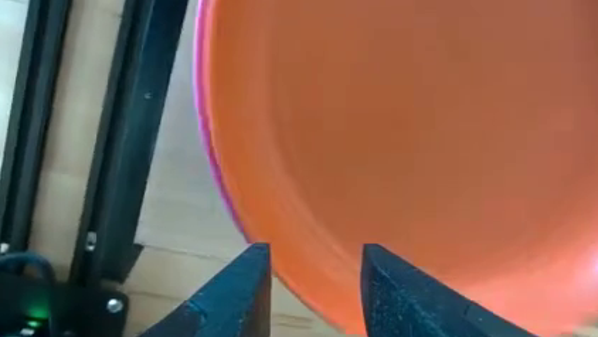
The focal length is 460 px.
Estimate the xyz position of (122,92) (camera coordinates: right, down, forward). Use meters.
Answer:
(-0.124, -0.053, 0.318)

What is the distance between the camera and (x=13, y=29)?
0.977ft

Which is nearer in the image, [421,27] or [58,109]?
[421,27]

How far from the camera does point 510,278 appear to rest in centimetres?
18.5

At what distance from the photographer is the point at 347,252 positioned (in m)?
0.170

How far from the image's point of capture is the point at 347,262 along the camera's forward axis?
0.168 metres

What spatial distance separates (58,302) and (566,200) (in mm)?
321

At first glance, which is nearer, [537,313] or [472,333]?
[472,333]

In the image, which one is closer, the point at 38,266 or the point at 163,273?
the point at 38,266

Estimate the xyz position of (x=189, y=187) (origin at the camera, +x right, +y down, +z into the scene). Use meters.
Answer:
(-0.047, 0.008, 0.195)

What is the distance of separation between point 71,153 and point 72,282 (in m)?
0.095

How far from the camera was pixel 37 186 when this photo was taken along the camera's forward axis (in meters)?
0.320

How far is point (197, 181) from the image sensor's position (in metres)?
0.195

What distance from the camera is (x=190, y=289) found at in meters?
0.359

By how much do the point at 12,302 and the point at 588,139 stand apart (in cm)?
35.9

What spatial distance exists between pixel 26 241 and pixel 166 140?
207 mm

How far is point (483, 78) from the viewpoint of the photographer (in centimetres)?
18.3

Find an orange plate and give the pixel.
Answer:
(447, 111)
